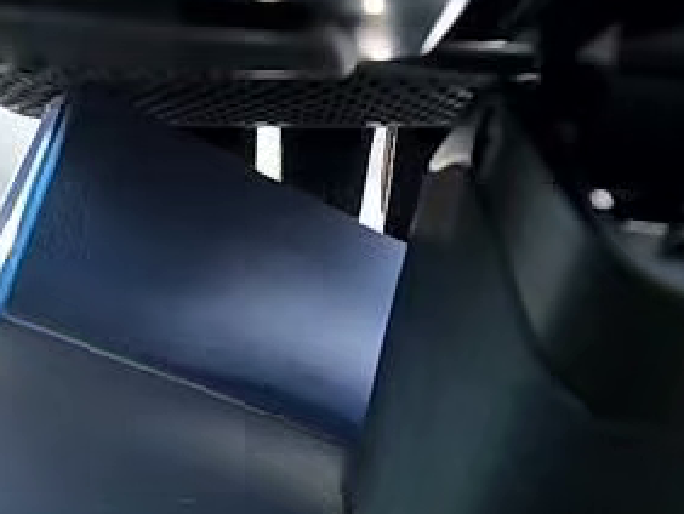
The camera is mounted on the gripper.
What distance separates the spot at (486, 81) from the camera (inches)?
3 in
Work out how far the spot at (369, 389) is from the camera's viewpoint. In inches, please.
3 in
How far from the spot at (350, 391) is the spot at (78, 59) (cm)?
4 cm
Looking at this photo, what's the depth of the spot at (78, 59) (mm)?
61 mm
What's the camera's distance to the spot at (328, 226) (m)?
0.09 m
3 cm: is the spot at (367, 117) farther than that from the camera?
yes
